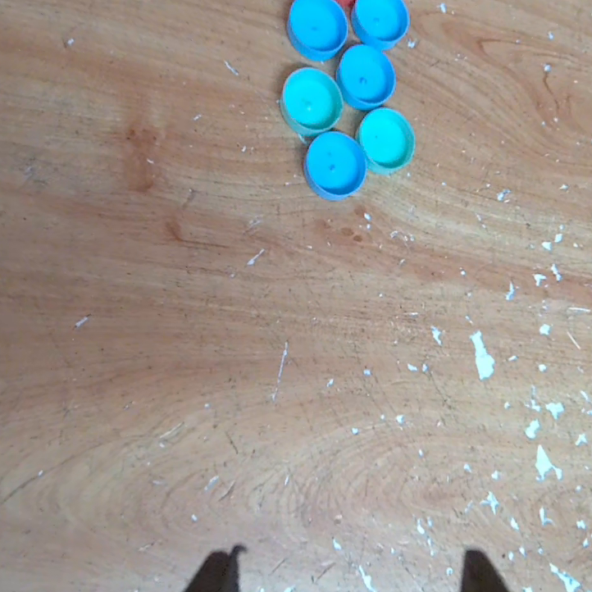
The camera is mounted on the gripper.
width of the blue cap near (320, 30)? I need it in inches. 1.1 inches.
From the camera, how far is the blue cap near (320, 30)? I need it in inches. 9.6 inches.
